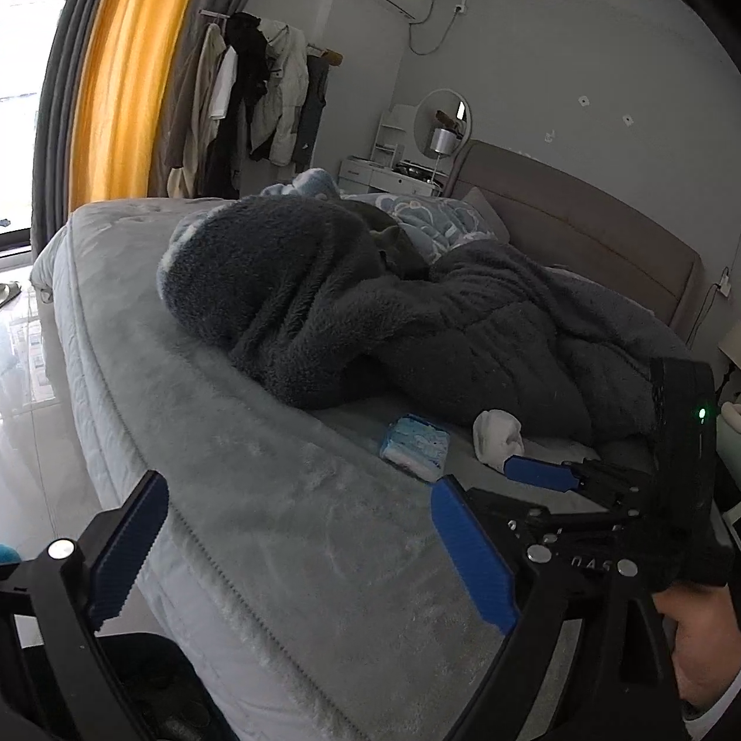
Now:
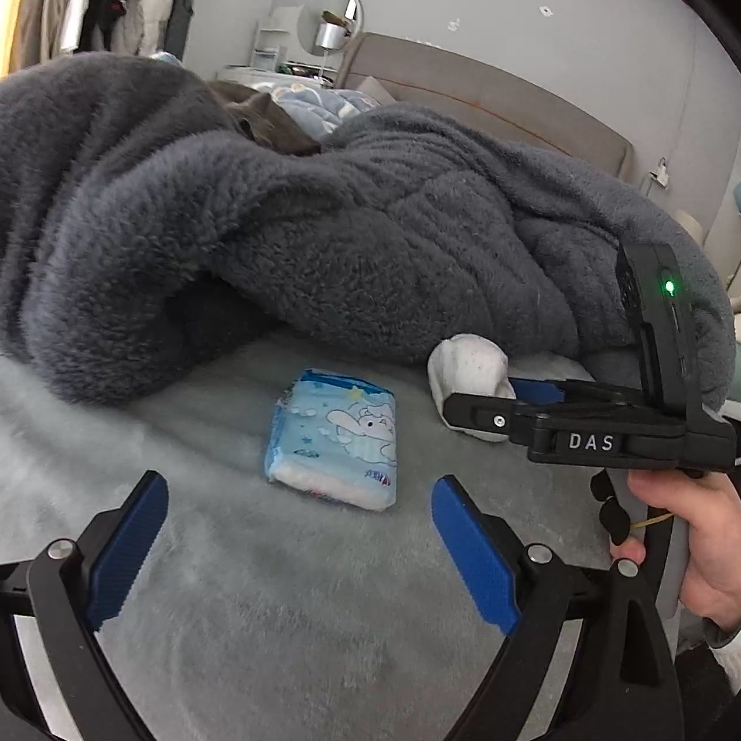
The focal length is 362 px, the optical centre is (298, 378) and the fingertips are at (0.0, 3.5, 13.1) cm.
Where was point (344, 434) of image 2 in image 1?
[421, 445]
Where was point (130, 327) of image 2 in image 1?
[336, 369]
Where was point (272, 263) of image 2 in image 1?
[402, 355]
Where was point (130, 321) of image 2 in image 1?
[337, 366]
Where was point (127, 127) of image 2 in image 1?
[335, 262]
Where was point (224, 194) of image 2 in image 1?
[389, 320]
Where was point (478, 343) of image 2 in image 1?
[504, 415]
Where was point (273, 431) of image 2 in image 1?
[386, 437]
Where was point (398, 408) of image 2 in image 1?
[450, 440]
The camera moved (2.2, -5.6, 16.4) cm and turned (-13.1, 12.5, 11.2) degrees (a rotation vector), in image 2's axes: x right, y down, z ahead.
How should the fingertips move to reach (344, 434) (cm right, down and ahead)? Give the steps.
In image 1: (421, 445)
Lens distortion: small
Without the rotation = (421, 445) rotated by (13.1, -12.5, -11.2) degrees = (339, 344)
Shift in y = 344 - 434 = -90 px
Pixels from centre = 344 - 378 = -34 px
Depth = (focal length × move down - pixels from centre × move ahead) / shift = (362 × (-5.6) - (-34) × 16.4) / (-90) = (-2027.2 - (-557.6)) / (-90) = -1469.6 / (-90) = 16.3 cm
Right of the camera = (x - centre x) × depth / focal length = (344 - 298) × 16.3 / 362 = 2.1 cm
Down from the camera = (y - centre y) × depth / focal length = (434 - 378) × 16.3 / 362 = 2.5 cm
Offset = (right, down, depth) - fingertips = (2.1, 2.5, 16.3) - (0.0, 3.5, 13.1) = (2.1, -1.0, 3.2) cm
Between the fingers? no
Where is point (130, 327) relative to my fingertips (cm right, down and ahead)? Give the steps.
In image 1: (336, 369)
Lens distortion: too large to triangulate
Depth by eye ≈ 12.7 cm
Right of the camera ≈ -6.4 cm
Down from the camera ≈ -1.9 cm
Offset = (right, down, depth) - fingertips = (-6.4, -1.9, 12.7) - (0.0, 3.5, 13.1) = (-6.4, -5.4, -0.4) cm
Between the fingers? no
